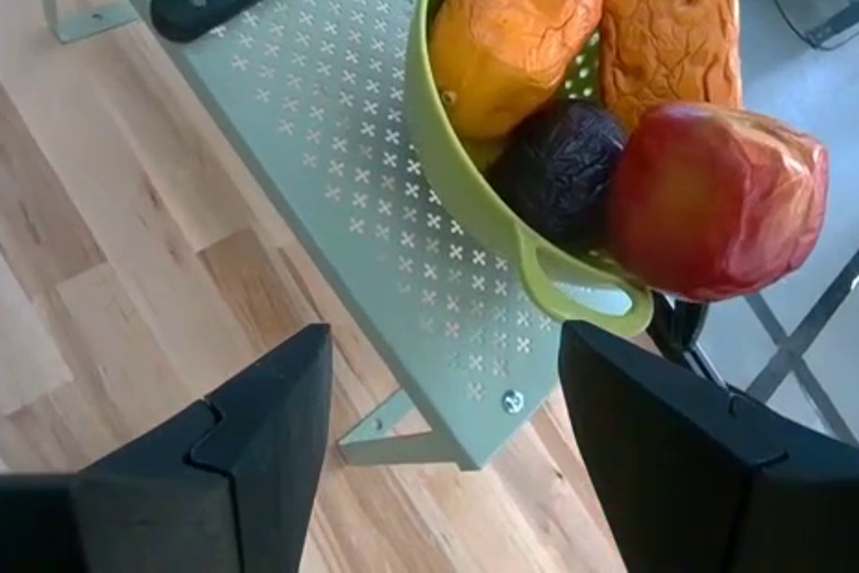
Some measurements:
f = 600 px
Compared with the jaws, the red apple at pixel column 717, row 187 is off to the right.
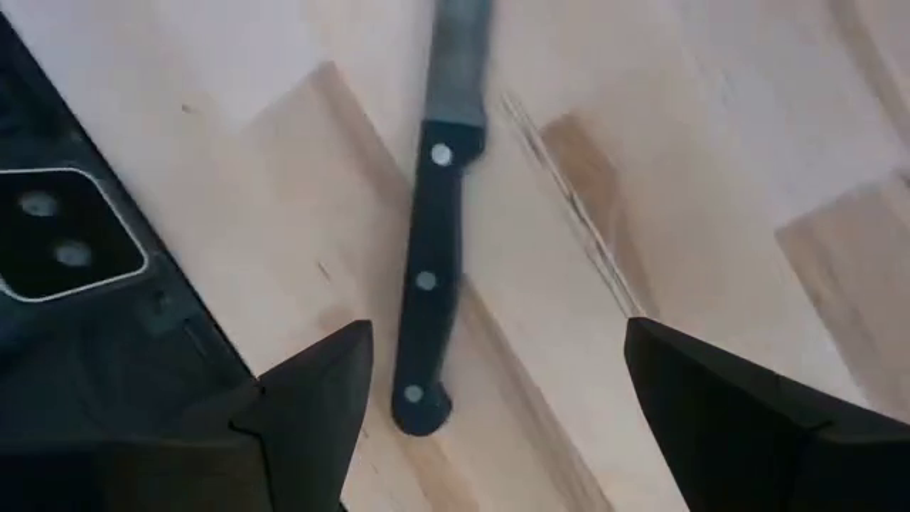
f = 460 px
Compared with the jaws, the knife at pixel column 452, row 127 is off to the left.
